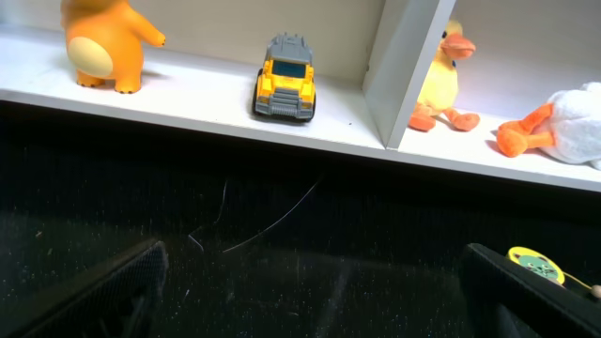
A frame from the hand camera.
Moving straight along its axis, the tool tip reaches the level of the white duck at (560, 130) after 26.0 cm.
The end effector points straight at the orange plush toy at (107, 28) after shifting 18.1 cm left and 6.8 cm up.
Measured against the claw, the white duck at (560, 130) lies right.
